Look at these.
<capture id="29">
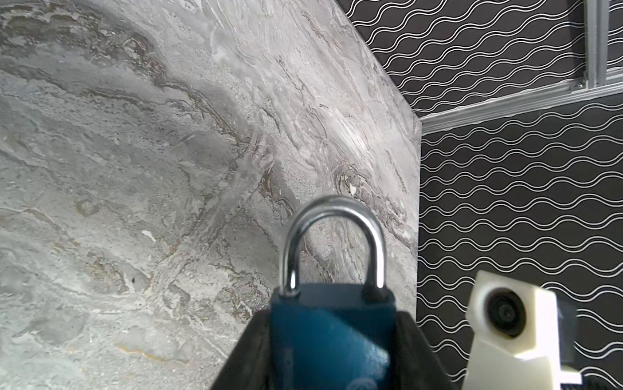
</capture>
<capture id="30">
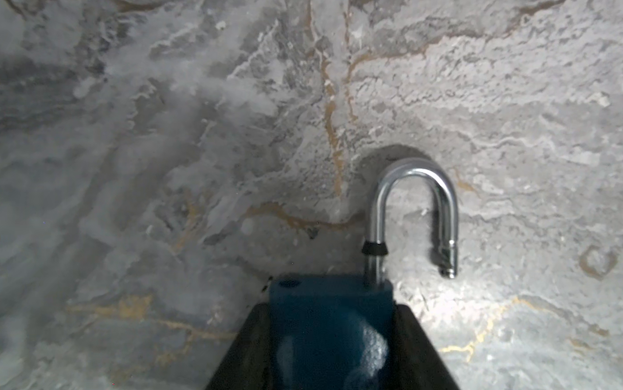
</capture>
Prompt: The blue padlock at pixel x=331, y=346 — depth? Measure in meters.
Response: 0.09 m

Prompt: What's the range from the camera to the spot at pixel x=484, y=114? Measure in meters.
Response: 0.09 m

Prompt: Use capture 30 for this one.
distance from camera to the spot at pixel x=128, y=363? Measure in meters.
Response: 0.11 m

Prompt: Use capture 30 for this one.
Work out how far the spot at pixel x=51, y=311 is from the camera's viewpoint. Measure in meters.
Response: 0.11 m

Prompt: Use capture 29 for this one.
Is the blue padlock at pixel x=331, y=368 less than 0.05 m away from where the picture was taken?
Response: no

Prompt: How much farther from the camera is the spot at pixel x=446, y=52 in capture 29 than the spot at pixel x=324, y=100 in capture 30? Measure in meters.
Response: 0.54 m

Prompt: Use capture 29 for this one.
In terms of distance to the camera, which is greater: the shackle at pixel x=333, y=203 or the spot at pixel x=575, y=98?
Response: the spot at pixel x=575, y=98

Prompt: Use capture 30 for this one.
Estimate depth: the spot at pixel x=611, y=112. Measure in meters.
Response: 0.09 m

